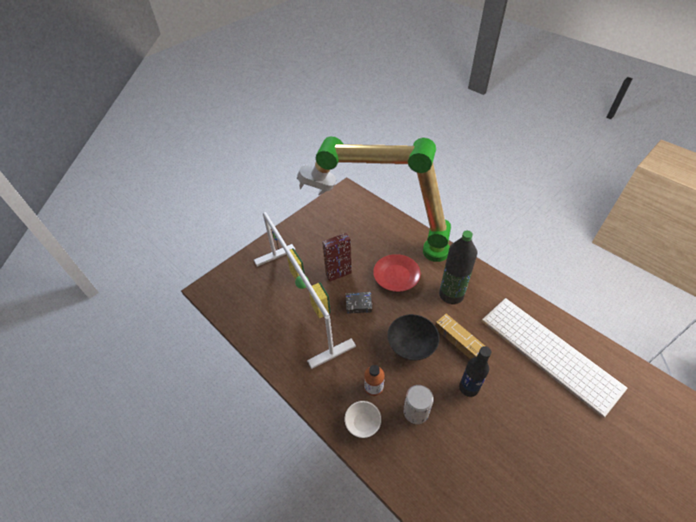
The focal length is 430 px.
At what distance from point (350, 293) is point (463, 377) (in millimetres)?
470

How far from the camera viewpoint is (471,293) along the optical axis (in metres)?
1.532

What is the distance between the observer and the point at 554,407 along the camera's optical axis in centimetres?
126.7

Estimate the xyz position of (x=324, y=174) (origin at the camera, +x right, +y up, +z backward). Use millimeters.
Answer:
(-78, 294, -1475)

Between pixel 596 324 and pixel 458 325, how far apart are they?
148.5 centimetres

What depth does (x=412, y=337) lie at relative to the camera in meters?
1.422

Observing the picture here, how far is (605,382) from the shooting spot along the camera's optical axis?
50.93 inches

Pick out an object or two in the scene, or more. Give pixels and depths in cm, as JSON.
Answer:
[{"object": "bowl", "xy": [413, 337], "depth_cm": 142.4}, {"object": "plate", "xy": [397, 272], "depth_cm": 159.6}, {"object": "bottle", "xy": [475, 372], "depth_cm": 118.5}]

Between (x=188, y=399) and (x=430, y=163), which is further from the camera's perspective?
(x=188, y=399)

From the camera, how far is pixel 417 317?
142.4 centimetres

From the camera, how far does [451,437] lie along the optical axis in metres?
1.223

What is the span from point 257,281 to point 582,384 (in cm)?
111.5

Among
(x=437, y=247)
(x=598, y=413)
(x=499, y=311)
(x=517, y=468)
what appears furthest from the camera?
(x=437, y=247)

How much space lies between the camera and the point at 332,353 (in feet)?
4.533

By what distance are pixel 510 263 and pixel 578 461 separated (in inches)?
67.30

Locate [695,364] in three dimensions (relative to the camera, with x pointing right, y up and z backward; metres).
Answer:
(1.571, -0.466, -1.960)

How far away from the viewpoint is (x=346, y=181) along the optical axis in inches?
76.24

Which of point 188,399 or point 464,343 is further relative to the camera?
point 188,399
